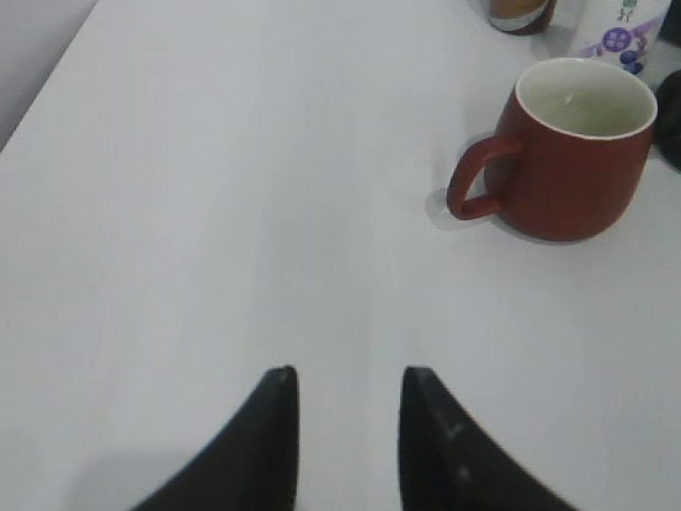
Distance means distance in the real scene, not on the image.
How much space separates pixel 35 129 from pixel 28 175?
0.173 feet

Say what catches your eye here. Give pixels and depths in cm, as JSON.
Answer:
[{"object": "cup", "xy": [568, 147], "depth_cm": 32.7}]

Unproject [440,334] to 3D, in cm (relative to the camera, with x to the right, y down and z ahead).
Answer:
(5.5, 4.3, 33.3)

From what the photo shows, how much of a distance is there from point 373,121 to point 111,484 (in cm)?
30.7

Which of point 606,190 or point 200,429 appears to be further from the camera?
point 606,190

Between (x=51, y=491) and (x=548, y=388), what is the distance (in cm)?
24.3

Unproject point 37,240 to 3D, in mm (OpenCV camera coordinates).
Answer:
(-189, -9, 380)

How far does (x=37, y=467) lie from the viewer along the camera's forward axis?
0.935 ft

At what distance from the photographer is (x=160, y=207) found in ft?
1.312

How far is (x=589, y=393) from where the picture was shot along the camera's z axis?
0.310 meters

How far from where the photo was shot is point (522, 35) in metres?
0.544

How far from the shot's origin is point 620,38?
44.9 centimetres

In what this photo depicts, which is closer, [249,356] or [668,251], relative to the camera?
[249,356]

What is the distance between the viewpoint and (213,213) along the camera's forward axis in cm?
39.6

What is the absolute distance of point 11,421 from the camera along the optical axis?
0.300 meters

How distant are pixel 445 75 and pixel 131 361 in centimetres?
34.0

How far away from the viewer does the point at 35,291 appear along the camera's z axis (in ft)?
1.159

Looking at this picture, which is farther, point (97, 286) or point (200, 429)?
point (97, 286)
